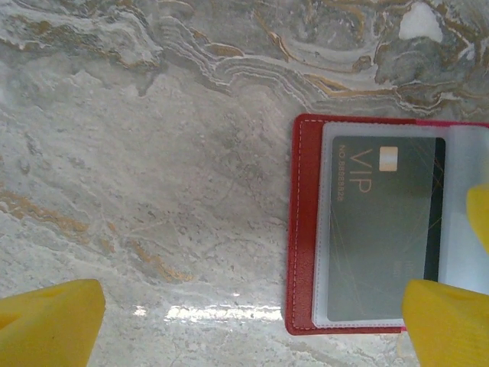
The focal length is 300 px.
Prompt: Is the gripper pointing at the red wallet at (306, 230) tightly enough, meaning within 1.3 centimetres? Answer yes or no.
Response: no

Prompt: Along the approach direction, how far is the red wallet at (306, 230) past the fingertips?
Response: About 0.050 metres.

